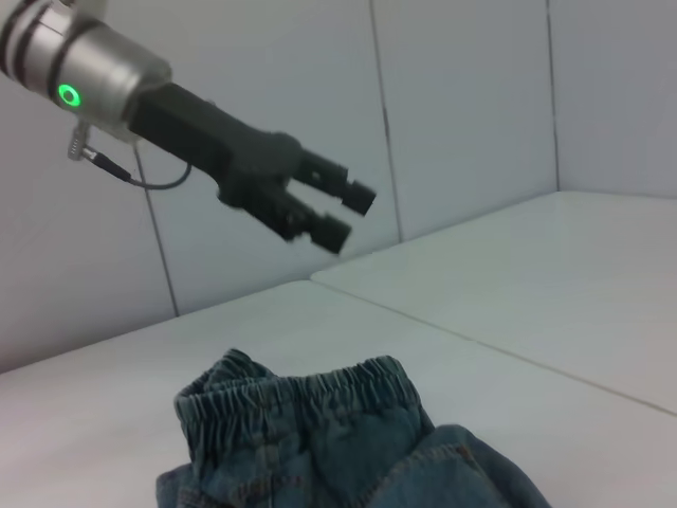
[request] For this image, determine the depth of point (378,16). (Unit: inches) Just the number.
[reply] 37.6
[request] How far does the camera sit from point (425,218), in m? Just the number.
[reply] 1.080
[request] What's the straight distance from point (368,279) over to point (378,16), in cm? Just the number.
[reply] 39.3
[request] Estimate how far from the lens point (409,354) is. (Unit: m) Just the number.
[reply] 0.656
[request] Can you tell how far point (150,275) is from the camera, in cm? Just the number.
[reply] 85.7
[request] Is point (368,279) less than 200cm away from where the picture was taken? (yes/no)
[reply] Yes.
